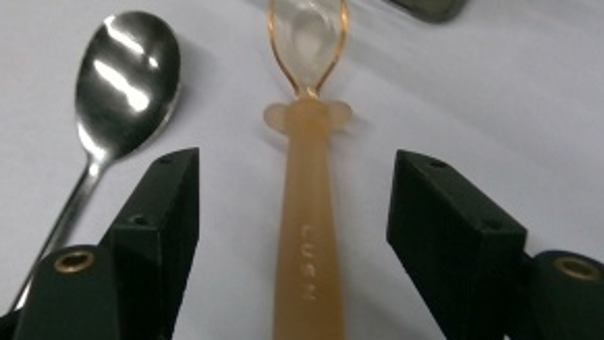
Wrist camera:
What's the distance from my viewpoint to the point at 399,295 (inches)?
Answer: Around 5.2 inches.
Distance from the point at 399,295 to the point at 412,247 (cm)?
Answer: Around 4.3 centimetres.
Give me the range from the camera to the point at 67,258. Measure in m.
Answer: Around 0.065 metres.
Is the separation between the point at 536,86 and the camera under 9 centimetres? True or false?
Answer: False.
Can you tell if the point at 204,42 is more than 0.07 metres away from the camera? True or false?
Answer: True.
